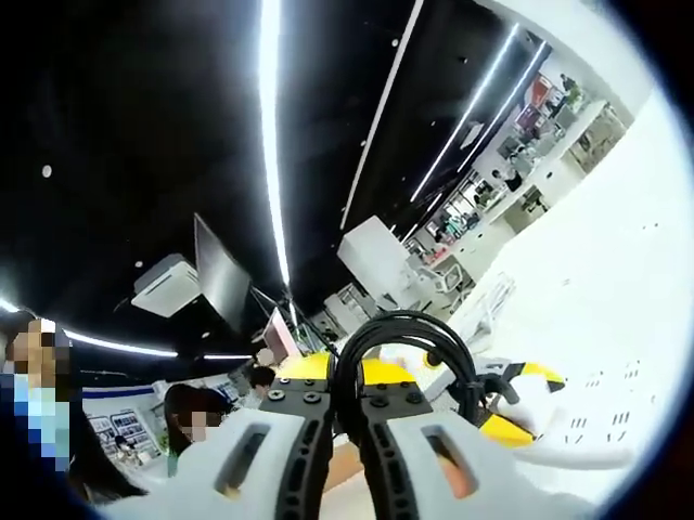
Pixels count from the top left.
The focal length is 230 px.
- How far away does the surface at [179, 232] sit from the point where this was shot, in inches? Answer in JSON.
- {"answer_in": 92.8}
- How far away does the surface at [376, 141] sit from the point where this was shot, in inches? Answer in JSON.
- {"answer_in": 126.8}
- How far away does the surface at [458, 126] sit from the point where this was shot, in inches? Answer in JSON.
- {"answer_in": 150.0}
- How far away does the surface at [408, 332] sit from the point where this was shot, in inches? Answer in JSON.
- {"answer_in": 4.3}
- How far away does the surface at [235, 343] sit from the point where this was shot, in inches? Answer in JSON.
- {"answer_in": 191.4}
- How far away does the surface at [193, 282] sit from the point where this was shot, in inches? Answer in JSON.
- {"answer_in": 103.7}
